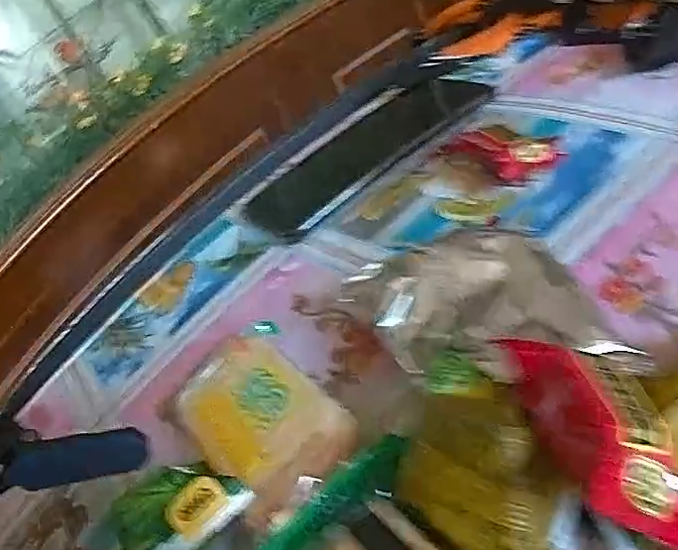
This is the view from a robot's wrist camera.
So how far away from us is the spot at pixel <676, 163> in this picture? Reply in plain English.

The spot at pixel <676, 163> has a depth from the camera of 24.1 cm.

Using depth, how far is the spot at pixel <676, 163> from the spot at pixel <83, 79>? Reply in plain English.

The 3D distance between the spot at pixel <676, 163> and the spot at pixel <83, 79> comes to 104.9 cm.

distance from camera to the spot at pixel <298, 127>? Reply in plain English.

The image puts the spot at pixel <298, 127> at a depth of 46.1 cm.

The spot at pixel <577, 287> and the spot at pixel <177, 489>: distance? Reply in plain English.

A string stretched from the spot at pixel <577, 287> to the spot at pixel <177, 489> would measure 14.1 cm.

